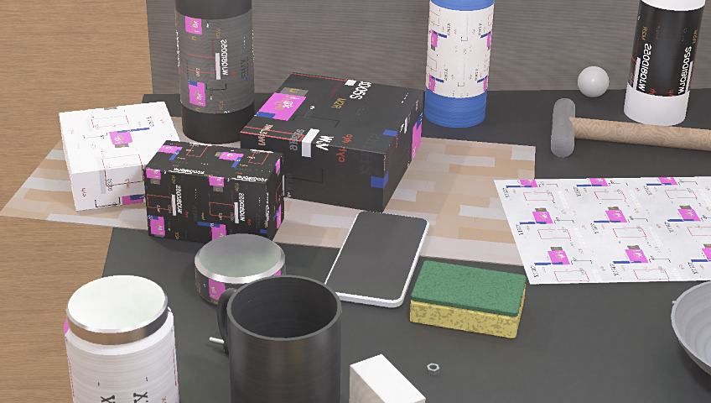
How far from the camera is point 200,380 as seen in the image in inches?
38.79

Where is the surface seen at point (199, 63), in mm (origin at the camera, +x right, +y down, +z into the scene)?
(-178, -157, 1320)

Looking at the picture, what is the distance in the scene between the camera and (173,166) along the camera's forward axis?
1152 millimetres

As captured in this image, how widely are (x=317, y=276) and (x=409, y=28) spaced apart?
0.65 metres

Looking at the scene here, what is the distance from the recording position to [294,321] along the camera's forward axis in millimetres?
965

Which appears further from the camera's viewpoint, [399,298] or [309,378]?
[399,298]

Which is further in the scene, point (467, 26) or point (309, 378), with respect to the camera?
point (467, 26)

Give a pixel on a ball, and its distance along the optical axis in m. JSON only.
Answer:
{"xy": [593, 81], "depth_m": 1.481}

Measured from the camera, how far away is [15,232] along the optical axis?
2.65 m

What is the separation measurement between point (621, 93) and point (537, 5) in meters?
0.22

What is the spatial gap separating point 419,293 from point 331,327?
0.596 ft

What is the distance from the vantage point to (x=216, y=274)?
1065mm

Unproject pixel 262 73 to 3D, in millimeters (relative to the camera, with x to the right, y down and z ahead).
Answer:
(-135, -187, 1695)

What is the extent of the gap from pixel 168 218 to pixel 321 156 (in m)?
0.17

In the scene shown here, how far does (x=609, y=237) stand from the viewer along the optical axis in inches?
47.21

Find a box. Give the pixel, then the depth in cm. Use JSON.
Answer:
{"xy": [339, 138], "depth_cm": 122.5}

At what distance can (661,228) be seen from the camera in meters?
1.22

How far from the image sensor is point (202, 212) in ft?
3.80

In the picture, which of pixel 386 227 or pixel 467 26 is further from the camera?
pixel 467 26
